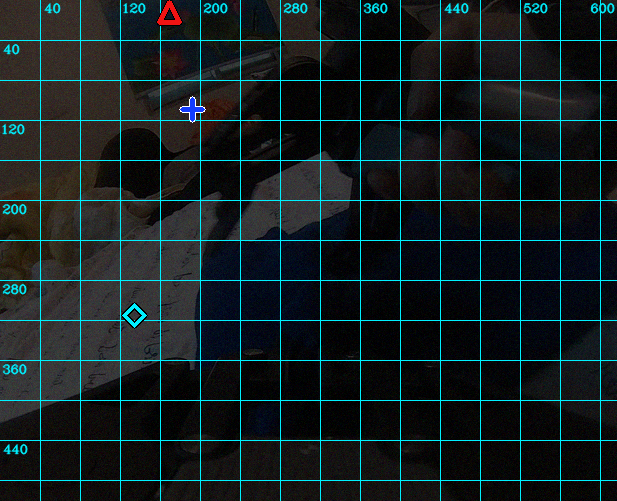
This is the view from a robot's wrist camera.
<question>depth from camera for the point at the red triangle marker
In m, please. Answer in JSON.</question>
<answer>{"answer_m": 1.938}</answer>
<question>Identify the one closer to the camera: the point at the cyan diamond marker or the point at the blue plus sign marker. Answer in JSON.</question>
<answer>{"answer": "point at the cyan diamond marker"}</answer>
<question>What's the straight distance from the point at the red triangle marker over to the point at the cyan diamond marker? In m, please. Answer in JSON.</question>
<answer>{"answer_m": 2.434}</answer>
